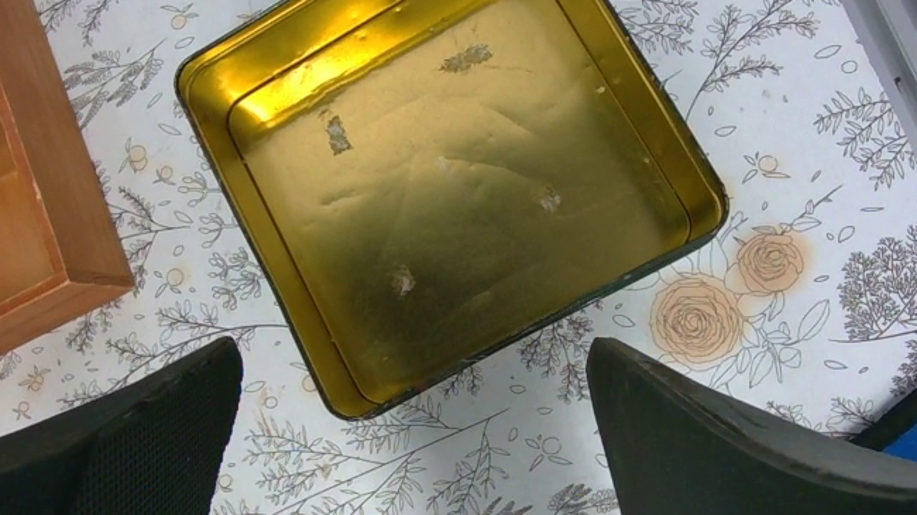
> If the gripper were to line up with the gold tin near 464,172, would it shift left or right?
right
> How far ahead, along the approach direction, is the gold tin near 464,172 from the gripper fingers?
139 mm
